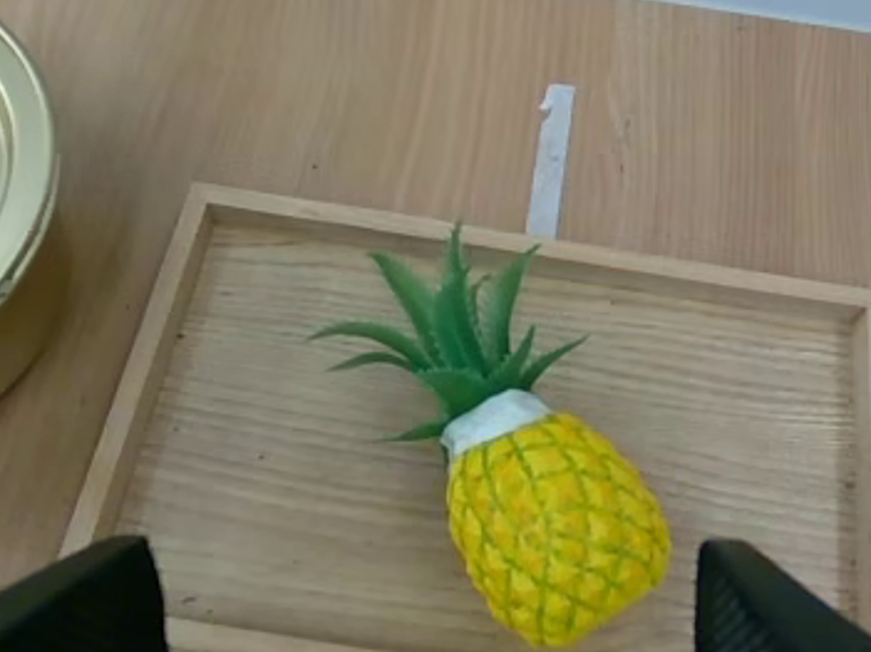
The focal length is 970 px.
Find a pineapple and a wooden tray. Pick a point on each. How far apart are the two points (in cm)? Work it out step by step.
Pineapple: pixel (557, 521), depth ≈ 26.6 cm
Wooden tray: pixel (296, 529), depth ≈ 31.5 cm
Offset in the image plane ≈ 8.5 cm
Depth offset = 31.5 - 26.6 = 4.9 cm
Total distance = sqrt(offset in the image plane^2 + depth offset^2) = sqrt(8.5^2 + 4.9^2) = 9.8 cm
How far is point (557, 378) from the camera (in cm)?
34.6
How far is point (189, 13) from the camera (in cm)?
41.9
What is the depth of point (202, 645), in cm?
28.3
